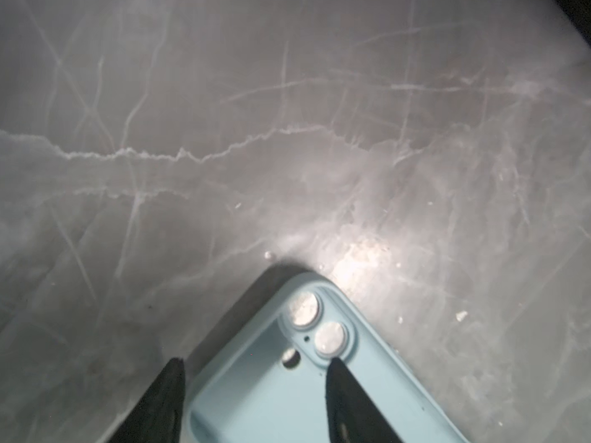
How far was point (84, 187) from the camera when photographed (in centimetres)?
8.7

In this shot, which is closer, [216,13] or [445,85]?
[216,13]

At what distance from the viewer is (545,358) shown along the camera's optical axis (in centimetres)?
16.6

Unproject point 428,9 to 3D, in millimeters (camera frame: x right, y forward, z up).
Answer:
(55, 125, 84)

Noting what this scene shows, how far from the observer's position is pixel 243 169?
0.10 metres

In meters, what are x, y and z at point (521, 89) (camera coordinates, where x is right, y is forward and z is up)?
(0.103, 0.145, 0.058)

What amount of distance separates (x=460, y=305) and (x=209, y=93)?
14.2cm

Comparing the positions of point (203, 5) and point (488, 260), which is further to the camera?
point (488, 260)

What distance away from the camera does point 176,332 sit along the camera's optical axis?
0.10 metres

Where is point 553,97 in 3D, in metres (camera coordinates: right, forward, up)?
(0.122, 0.152, 0.056)

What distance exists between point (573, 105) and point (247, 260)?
0.17 m

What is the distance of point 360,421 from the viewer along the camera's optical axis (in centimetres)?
7.0

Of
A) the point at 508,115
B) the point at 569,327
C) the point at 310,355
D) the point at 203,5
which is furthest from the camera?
the point at 569,327

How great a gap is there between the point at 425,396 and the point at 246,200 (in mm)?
121

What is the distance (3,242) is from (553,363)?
0.827 ft

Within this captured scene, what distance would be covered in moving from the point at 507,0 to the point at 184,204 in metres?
0.17

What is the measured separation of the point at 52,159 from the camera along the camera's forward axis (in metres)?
0.08

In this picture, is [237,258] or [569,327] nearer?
[237,258]

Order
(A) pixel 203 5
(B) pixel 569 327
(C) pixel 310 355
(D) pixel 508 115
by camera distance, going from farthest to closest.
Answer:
(B) pixel 569 327, (D) pixel 508 115, (C) pixel 310 355, (A) pixel 203 5

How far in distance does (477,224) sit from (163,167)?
141 millimetres

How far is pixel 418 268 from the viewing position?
0.443 feet

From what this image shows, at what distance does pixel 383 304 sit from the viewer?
5.14 inches

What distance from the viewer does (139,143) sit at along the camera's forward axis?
0.09m
